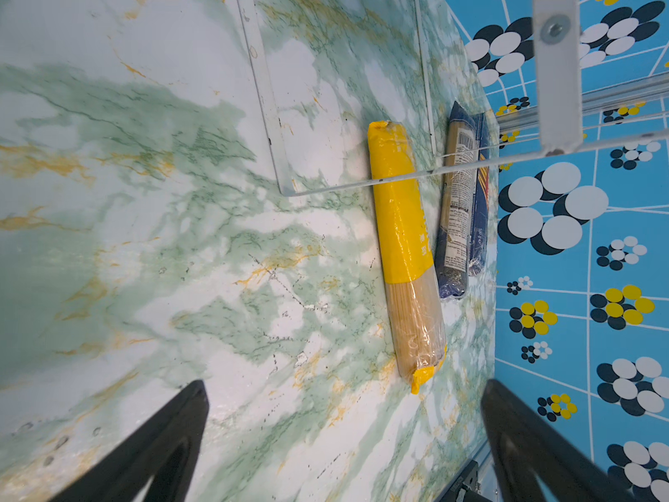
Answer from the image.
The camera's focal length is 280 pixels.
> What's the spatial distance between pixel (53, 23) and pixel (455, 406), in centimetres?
57.5 centimetres.
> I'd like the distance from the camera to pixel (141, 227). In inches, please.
5.5 inches.
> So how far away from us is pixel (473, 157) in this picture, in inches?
16.9 inches.
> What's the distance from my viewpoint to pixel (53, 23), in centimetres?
11.2 centimetres.
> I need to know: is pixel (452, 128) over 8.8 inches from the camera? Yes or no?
Yes.
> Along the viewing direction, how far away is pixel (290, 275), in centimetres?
20.7 centimetres.
